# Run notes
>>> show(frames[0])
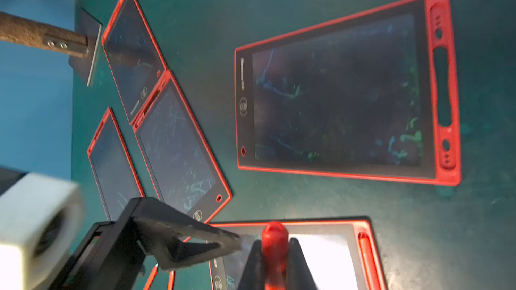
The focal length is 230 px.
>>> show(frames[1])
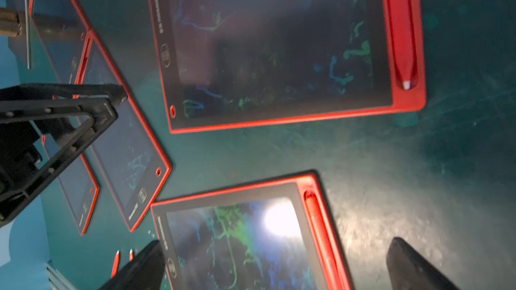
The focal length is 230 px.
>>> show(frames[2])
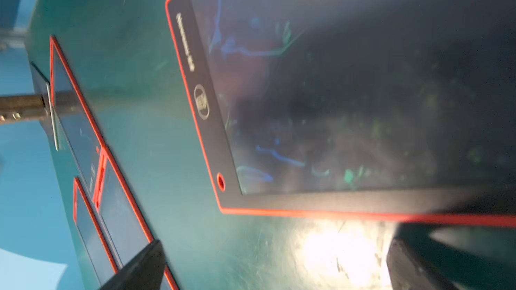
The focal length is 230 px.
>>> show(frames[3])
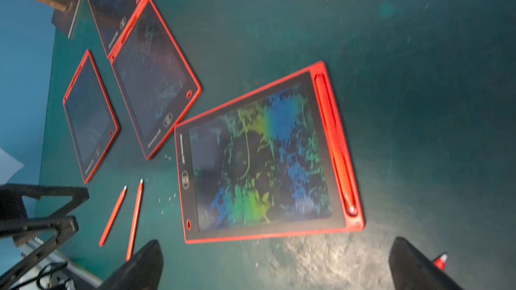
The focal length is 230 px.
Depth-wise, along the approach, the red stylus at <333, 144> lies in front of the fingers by 12.6 cm.
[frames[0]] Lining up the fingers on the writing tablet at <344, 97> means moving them 6.7 cm right and 0.9 cm up.
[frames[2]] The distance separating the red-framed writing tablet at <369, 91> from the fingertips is 7.2 cm.
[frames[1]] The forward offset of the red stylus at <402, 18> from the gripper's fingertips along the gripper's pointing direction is 7.3 cm.
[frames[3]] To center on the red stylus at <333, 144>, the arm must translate right.
